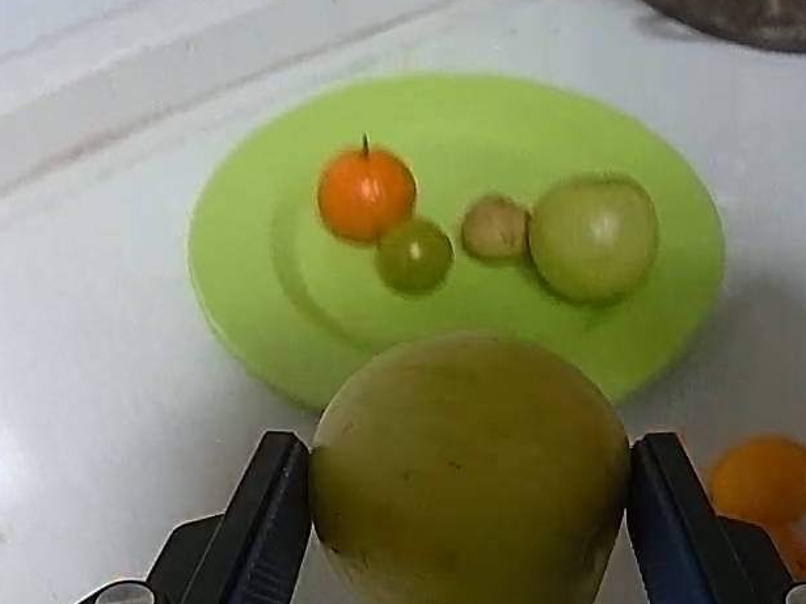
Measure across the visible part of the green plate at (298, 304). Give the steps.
True size ~ 21.9 cm
Opposite edges: (189, 244), (721, 232)
Apparent size = sqrt((721 - 189)**2 + (244 - 232)**2) = 532 px
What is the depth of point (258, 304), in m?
0.294
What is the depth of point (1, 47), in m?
0.343
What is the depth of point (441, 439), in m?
0.102
